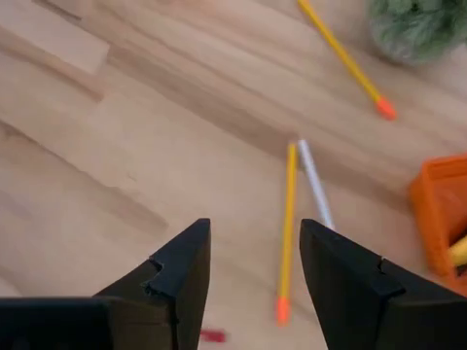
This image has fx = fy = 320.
Operator: If a pan meant to centre the plant went the wrong way, which edge of the view would the plant drift toward, left or right?
Robot: Right.
Operator: Of the two upright gridlines in a rule-of-thirds overlay, which one, left or right, is more distant from the plant?
Robot: Left.
